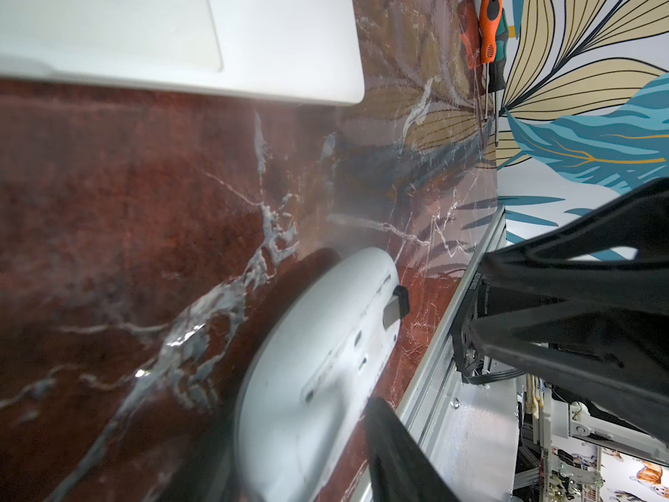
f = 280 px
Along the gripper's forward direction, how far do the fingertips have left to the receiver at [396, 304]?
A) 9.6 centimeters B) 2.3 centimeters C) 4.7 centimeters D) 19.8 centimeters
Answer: C
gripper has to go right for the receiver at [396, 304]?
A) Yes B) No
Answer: A
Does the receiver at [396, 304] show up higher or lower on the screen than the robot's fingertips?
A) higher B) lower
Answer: A
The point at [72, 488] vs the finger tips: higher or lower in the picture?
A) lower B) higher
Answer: A
